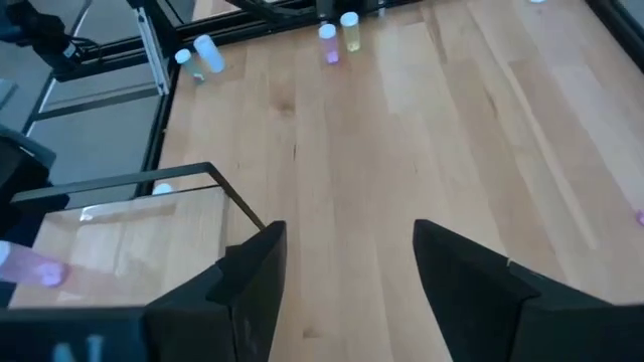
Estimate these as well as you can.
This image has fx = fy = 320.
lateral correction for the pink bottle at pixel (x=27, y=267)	Left.
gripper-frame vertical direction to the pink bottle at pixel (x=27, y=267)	Down.
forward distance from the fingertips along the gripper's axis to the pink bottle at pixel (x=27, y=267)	119 millimeters.
